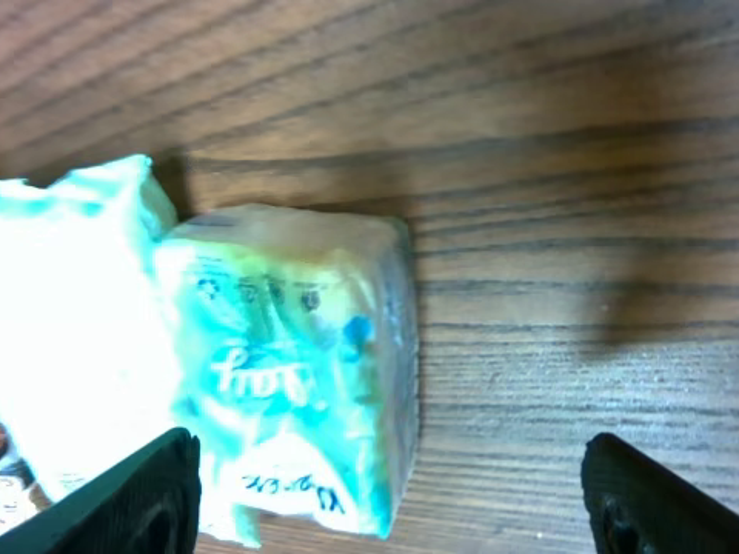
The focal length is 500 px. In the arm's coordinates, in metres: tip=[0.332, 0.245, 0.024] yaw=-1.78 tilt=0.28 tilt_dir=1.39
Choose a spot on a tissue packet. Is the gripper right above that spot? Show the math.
Tissue packet: pixel (287, 285)
Spot straight below the gripper: (440, 363)
Offset right in the image ≈ -0.024 m
Offset up in the image ≈ 0.031 m
Image right, in the arm's axes = (cos(yaw), sin(yaw)) = (cos(-1.78), sin(-1.78)) = (-0.208, -0.978)
Image up, in the arm's axes = (-sin(yaw), cos(yaw)) = (0.978, -0.208)
Move = offset right * image right + offset up * image up = -0.024 * (-0.208, -0.978) + 0.031 * (0.978, -0.208) = (0.035, 0.017) m
New position = tip + move = (0.332, 0.245) + (0.035, 0.017) = (0.367, 0.262) m
Distance to move = sqrt(0.035^2 + 0.017^2) = 0.039 m
Lined up (within 0.02 m)? 0.039 >= 0.02, so no
